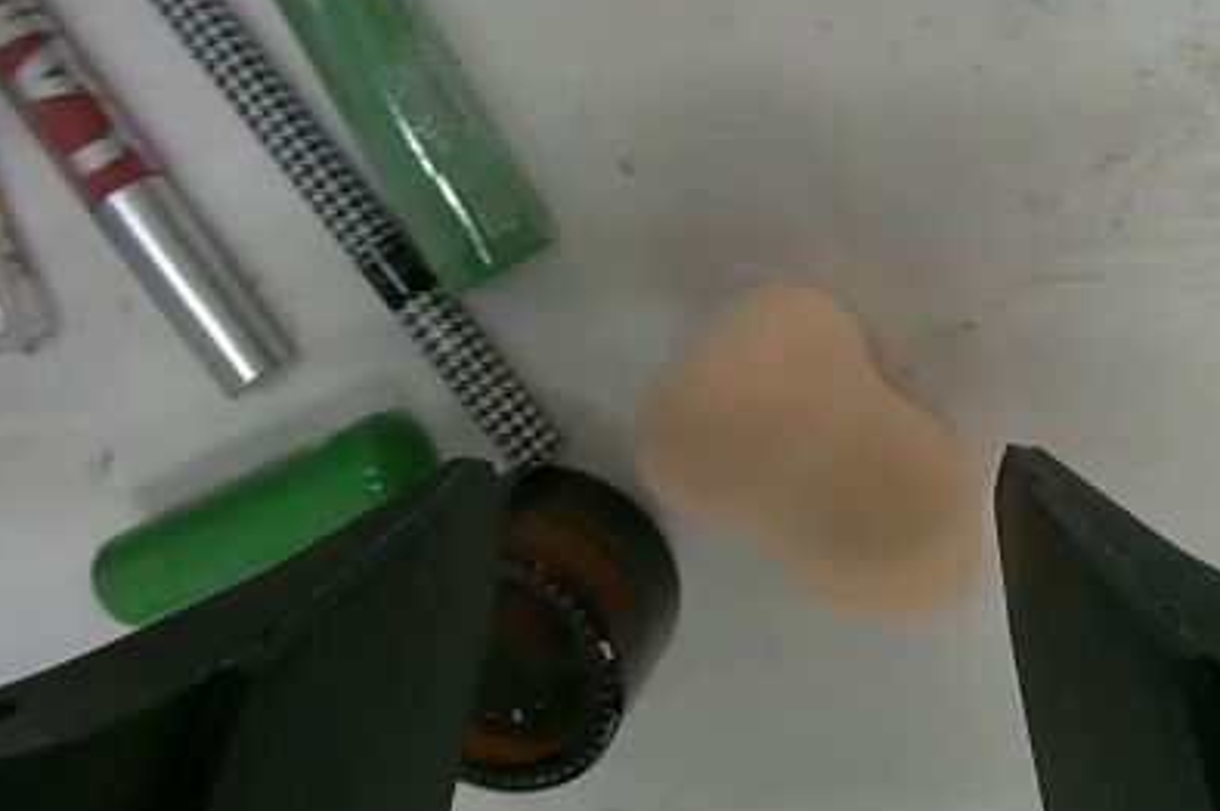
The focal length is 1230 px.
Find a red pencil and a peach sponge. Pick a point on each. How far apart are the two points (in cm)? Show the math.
Red pencil: at (17, 35), depth ≈ 20.4 cm
Peach sponge: at (809, 456), depth ≈ 18.7 cm
Gap across the image ≈ 15.0 cm
Depth gap = 20.4 - 18.7 = 1.7 cm
Distance = sqrt(gap across the image^2 + depth gap^2) = sqrt(15.0^2 + 1.7^2) = 15.1 cm
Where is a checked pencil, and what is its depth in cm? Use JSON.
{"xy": [289, 112], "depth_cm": 20.1}
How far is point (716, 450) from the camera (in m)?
0.188
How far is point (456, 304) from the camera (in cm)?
20.6
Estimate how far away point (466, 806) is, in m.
0.239
